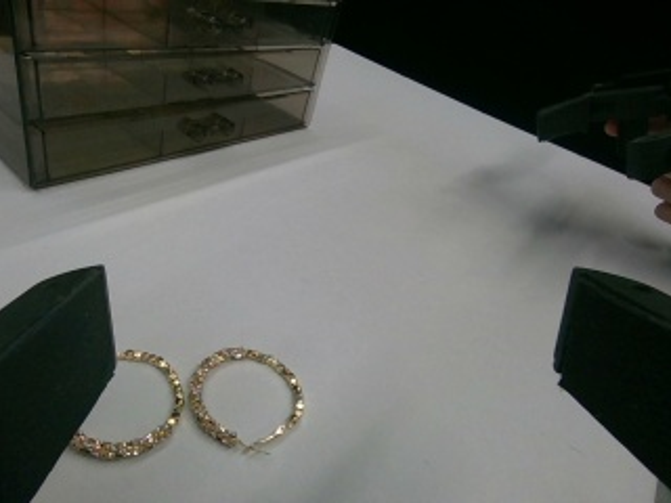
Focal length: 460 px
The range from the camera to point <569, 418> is 0.223 metres.
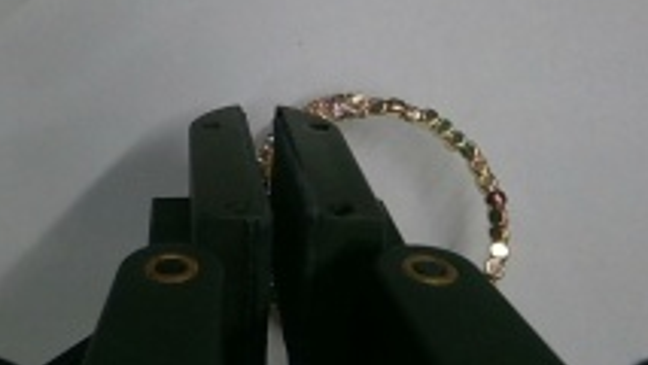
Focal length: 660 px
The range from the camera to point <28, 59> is 0.113 metres.
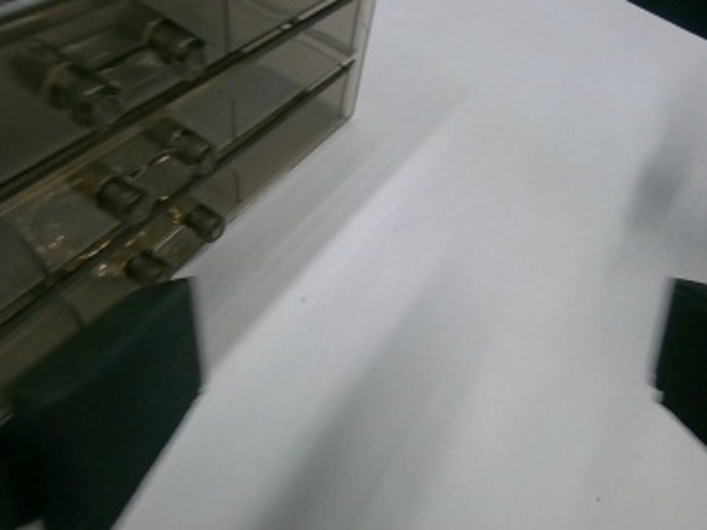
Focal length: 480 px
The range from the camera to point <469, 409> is 0.173 metres.
